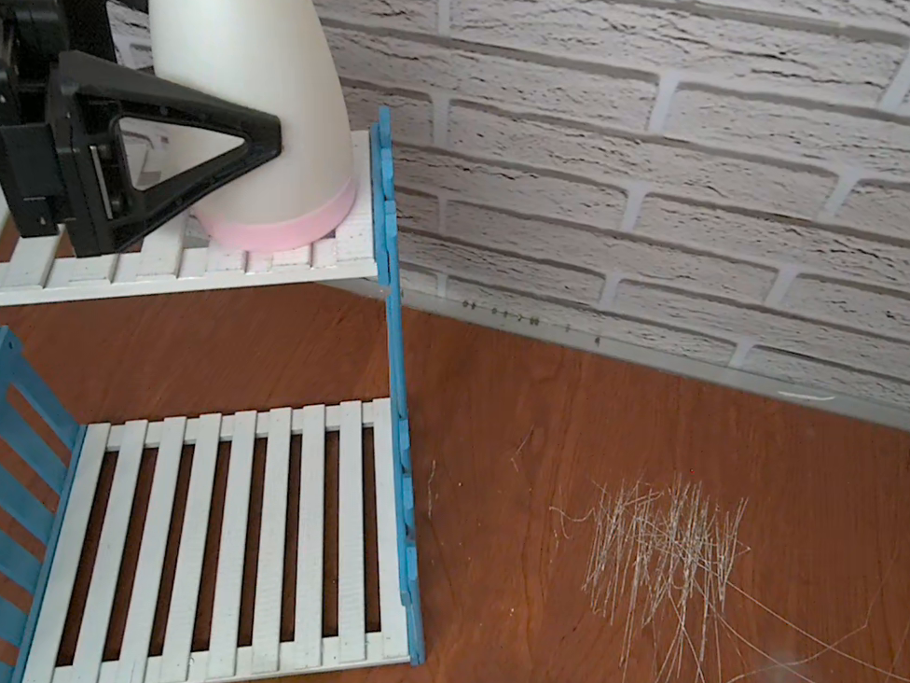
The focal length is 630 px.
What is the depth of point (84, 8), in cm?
28.1
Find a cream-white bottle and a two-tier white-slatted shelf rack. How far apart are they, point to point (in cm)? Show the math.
Cream-white bottle: pixel (240, 45), depth ≈ 24.7 cm
Two-tier white-slatted shelf rack: pixel (53, 488), depth ≈ 52.2 cm
Offset in the image plane ≈ 32.3 cm
Depth offset = 52.2 − 24.7 = 27.5 cm
Total distance = √(offset in the image plane² + depth offset²) = √(32.3² + 27.5²) = 42.4 cm
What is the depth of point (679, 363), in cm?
64.2
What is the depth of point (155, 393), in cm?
61.1
